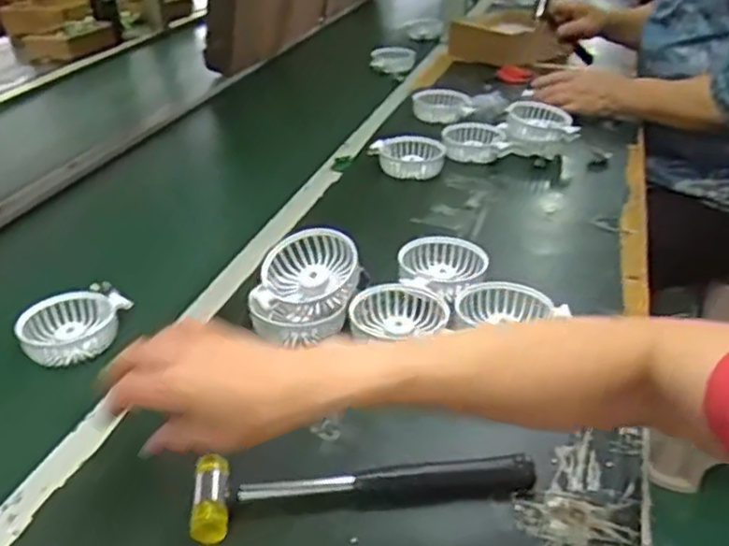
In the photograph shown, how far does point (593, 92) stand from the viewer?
1.263 meters

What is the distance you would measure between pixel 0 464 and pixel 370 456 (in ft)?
2.745

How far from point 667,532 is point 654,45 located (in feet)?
2.916

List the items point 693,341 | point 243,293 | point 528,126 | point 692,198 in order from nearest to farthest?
point 693,341, point 243,293, point 528,126, point 692,198

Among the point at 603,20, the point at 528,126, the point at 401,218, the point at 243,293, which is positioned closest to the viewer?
the point at 243,293

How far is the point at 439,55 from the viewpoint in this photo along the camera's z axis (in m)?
1.577

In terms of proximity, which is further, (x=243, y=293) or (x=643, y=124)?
(x=643, y=124)

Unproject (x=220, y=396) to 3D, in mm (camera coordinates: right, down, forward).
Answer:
(-88, 76, 443)

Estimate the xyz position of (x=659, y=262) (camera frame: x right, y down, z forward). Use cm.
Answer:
(49.8, -1.8, 122.4)

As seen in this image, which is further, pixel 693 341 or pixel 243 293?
pixel 243 293

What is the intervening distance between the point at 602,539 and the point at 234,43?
4.057 feet

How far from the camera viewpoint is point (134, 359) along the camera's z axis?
455 mm

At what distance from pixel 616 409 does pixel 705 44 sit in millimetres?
958

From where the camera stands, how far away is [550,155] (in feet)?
3.465

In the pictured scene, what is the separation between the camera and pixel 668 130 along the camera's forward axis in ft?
3.895

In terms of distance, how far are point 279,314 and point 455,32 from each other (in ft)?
3.803

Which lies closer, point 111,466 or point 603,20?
point 111,466

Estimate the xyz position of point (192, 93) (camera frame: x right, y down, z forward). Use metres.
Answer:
(-0.448, -0.467, 1.882)

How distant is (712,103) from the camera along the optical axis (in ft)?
3.513

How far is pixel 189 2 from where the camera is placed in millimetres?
2189

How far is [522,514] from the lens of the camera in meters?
0.499

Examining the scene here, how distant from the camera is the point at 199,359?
1.459ft
